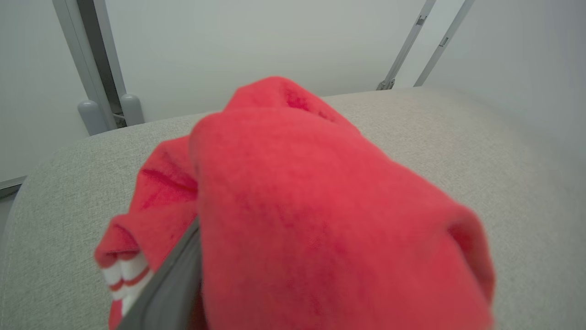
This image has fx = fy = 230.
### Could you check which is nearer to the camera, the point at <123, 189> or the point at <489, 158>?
Should be the point at <123, 189>.

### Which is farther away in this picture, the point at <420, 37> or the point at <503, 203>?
I'd go with the point at <420, 37>.

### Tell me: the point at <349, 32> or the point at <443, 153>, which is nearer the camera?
The point at <443, 153> is in front.

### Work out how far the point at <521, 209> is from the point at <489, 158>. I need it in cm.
~11.2 centimeters

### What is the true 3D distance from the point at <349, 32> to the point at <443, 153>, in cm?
Looks like 56.9 centimeters.

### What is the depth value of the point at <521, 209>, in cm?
Roughly 31.7 centimeters.

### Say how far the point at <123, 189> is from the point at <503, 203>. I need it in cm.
Close to 48.6 centimeters.

